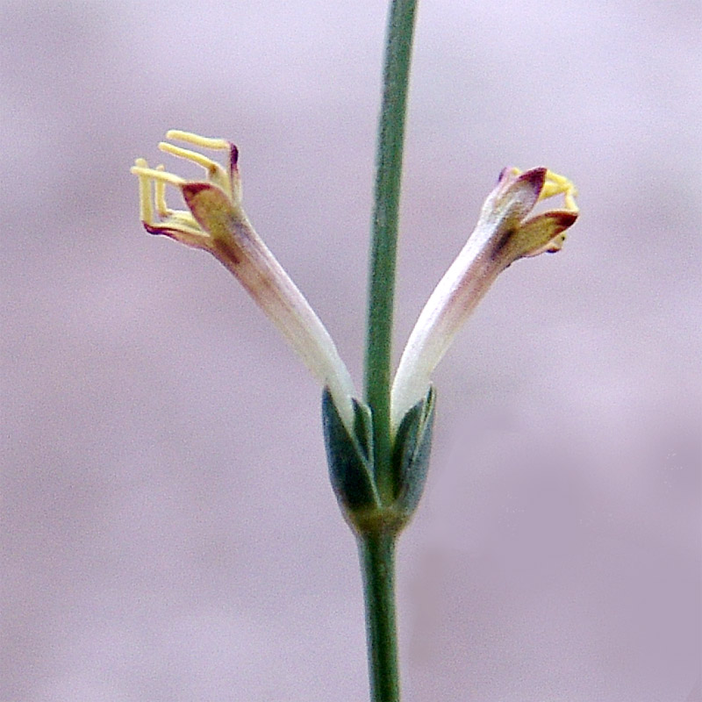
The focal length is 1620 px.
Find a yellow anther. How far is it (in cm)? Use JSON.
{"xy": [202, 161], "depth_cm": 5.9}
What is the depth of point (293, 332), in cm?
6.0
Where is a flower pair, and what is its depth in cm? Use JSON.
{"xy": [297, 313], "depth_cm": 6.0}
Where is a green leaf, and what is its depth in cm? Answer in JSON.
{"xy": [413, 454], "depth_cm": 5.6}
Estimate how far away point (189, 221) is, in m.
0.060
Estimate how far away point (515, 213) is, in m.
0.061
